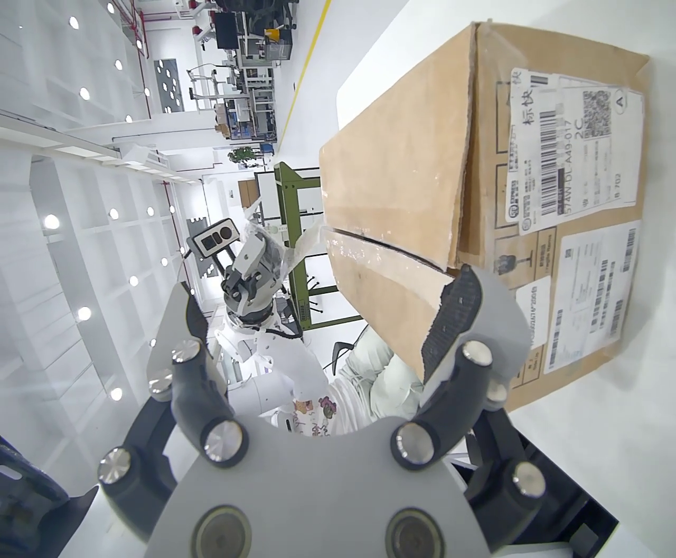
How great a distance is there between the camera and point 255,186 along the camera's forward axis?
1.838 m

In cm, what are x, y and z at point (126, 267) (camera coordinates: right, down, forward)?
(-432.6, -4.7, 530.6)

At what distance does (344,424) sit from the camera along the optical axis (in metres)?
0.913

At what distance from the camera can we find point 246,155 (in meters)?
6.279

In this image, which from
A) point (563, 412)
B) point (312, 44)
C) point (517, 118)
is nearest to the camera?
point (517, 118)

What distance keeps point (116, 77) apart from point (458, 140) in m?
7.764

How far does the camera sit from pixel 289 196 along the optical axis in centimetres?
92.6

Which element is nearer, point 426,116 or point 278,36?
point 426,116

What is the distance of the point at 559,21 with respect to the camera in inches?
6.85

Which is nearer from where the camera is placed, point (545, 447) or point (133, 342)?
point (545, 447)

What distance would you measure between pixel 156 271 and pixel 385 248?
733.2 cm

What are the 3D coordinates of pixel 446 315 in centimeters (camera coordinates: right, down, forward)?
(4.2, 1.6, 8.8)

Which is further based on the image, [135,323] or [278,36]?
[135,323]

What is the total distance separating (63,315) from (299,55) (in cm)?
556.8

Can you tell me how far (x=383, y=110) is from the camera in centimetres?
18.6

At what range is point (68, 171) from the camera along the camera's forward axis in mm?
4259

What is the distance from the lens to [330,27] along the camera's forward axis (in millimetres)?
2155

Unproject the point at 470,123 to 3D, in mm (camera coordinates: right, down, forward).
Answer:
(69, -70, 115)

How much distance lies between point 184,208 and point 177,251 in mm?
1238

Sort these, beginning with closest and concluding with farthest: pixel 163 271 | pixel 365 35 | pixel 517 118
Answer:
pixel 517 118, pixel 365 35, pixel 163 271

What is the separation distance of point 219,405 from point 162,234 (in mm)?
7900

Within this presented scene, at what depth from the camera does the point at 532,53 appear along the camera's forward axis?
0.351 ft

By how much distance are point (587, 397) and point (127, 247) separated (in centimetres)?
699.2
